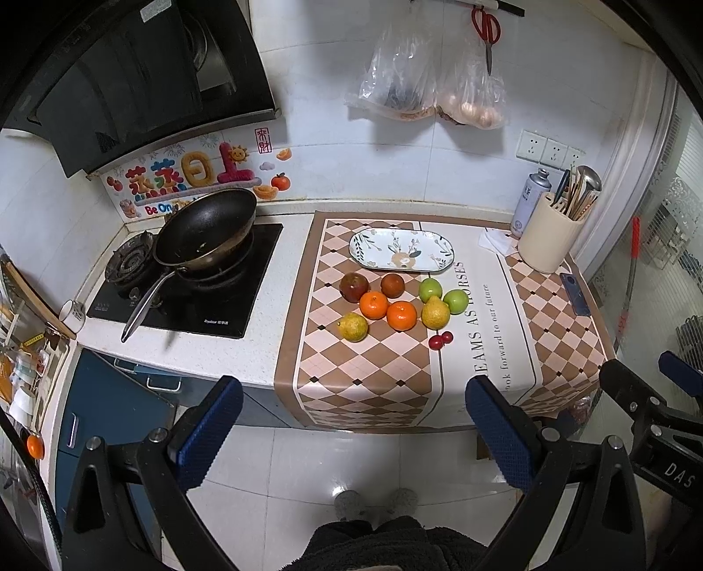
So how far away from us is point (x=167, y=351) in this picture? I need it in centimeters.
54.0 centimeters.

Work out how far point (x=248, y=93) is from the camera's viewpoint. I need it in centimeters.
45.2 centimeters.

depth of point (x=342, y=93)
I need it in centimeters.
53.3 centimeters.

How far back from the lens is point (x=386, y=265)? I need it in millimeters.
672 millimeters.

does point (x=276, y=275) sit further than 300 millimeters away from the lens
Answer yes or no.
Yes.

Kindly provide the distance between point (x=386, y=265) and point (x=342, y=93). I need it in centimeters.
46.4 centimeters.

